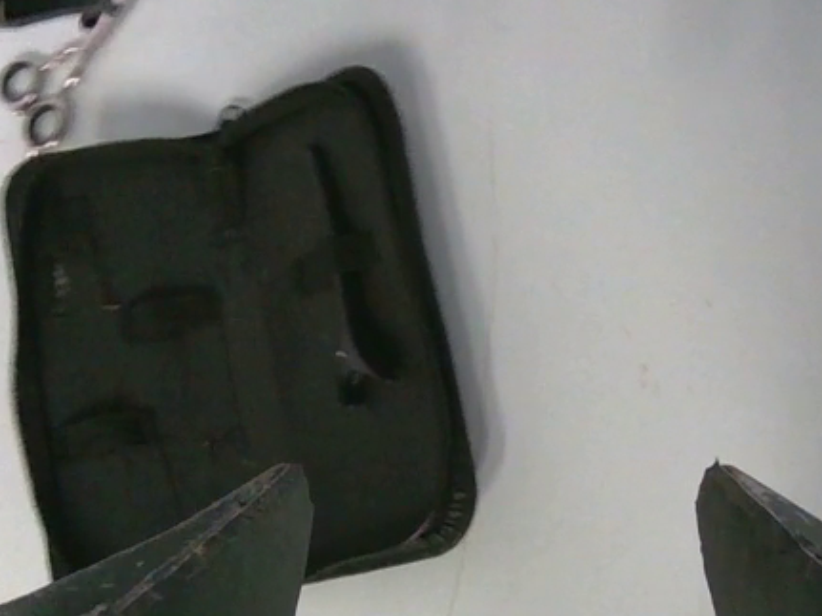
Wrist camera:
Someone sharing the camera's viewpoint is told to glance toward the scissors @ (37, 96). With 12 o'clock straight ahead, should they glance nearer 9 o'clock or 3 o'clock? Answer in JSON. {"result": "9 o'clock"}
If the wrist turned the camera away from the scissors, would it be turning right or left? Answer in JSON. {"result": "right"}
Seen from the camera, to align the gripper with the black pouch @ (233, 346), should I move the gripper right or left? Answer in JSON. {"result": "left"}
